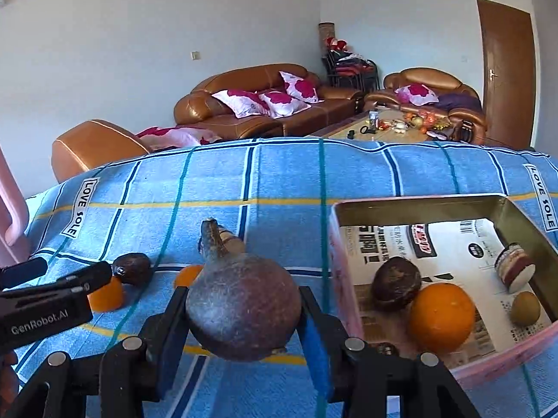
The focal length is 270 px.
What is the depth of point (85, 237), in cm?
28.9
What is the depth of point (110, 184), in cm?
32.3
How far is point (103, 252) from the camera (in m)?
0.274
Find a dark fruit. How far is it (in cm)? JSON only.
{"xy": [396, 282], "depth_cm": 14.8}
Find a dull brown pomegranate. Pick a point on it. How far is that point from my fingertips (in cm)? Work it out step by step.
Where the fingertips would meet: at (242, 296), depth ≈ 12.9 cm
Dull brown pomegranate: at (243, 310), depth ≈ 8.8 cm
Forward = object depth - fingertip depth = 8.8 - 12.9 = -4.1 cm
Right of the fingertips ≈ 0.0 cm
Down from the fingertips ≈ -0.7 cm
Distance = √(forward² + right² + down²) = √((-4.1)² + 0.0² + (-0.7)²) = 4.2 cm
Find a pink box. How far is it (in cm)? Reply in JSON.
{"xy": [341, 272], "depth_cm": 15.3}
